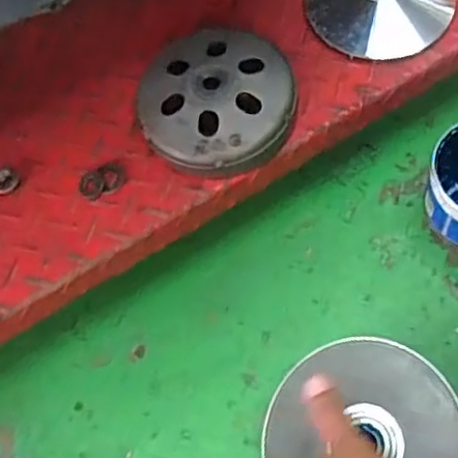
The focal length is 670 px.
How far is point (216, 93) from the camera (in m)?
0.54
